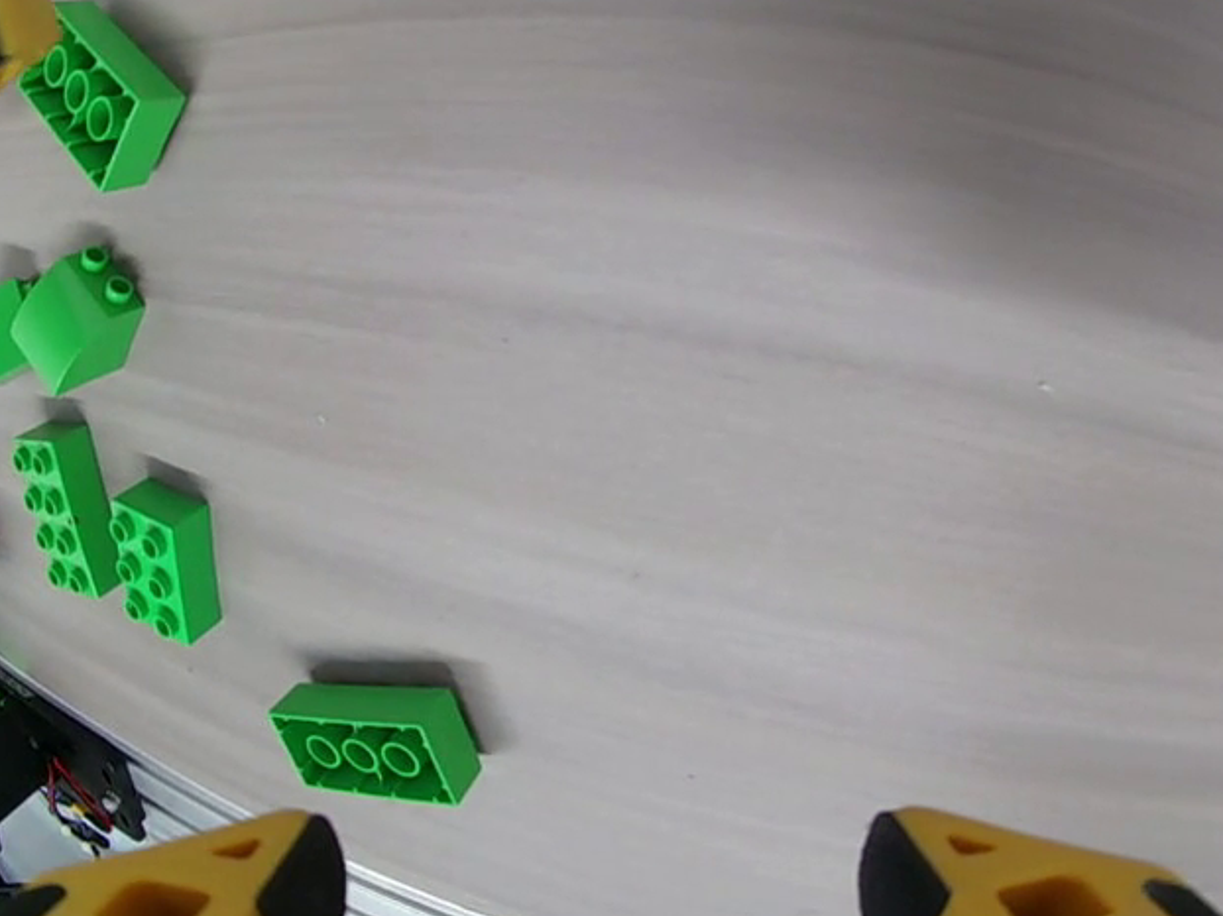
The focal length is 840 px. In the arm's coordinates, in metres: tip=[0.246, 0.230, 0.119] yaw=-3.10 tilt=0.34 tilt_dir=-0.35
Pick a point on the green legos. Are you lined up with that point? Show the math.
Green legos: pixel (376, 738)
Going straight down, the gripper lands at: (771, 514)
Error right in the image ~ -0.107 m
Error up in the image ~ -0.082 m
Image right, in the arm's axes = (cos(yaw), sin(yaw)) = (cos(-3.10), sin(-3.10)) = (-0.999, -0.042)
Image up, in the arm's axes = (-sin(yaw), cos(yaw)) = (0.042, -0.999)
Move = error right * image right + error up * image up = -0.107 * (-0.999, -0.042) + (-0.082) * (0.042, -0.999) = (0.103, 0.086) m
Goal = tip + move = (0.246, 0.230) + (0.103, 0.086) = (0.349, 0.316) m
Distance to move = sqrt(0.103**2 + 0.086**2) = 0.134 m
Lined up (within 0.02 m)? 0.134 >= 0.02, so no
